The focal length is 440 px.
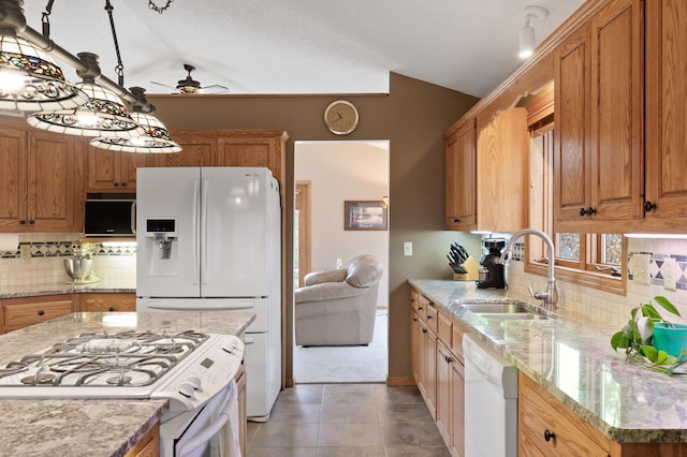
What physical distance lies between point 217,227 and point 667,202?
2.62m

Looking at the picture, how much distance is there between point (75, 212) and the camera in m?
3.76

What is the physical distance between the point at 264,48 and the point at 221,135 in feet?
2.56

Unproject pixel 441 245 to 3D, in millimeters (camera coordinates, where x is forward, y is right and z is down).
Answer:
(3895, 865, 147)

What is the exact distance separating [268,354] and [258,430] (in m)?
0.51

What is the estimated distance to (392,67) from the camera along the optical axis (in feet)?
12.0

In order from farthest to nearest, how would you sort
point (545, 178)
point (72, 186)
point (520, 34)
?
point (72, 186), point (545, 178), point (520, 34)

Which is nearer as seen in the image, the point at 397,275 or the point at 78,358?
the point at 78,358

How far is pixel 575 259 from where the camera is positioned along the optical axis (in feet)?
8.33

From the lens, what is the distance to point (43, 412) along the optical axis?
107 centimetres

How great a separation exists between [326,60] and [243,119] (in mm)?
958

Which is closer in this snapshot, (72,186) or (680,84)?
(680,84)

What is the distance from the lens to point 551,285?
231 centimetres

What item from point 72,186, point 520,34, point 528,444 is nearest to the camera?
point 528,444

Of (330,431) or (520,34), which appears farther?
(330,431)

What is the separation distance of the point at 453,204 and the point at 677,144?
2.37 m

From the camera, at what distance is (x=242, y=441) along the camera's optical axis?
1965 millimetres

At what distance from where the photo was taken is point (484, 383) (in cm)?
172

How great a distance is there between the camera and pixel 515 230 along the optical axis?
2.92 meters

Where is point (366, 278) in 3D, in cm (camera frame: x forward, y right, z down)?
(488, 25, 55)

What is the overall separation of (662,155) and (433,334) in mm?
1884

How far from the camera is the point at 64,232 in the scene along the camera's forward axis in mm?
3758

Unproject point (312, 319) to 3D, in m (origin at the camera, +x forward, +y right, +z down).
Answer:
(4.93, -0.34, 1.01)
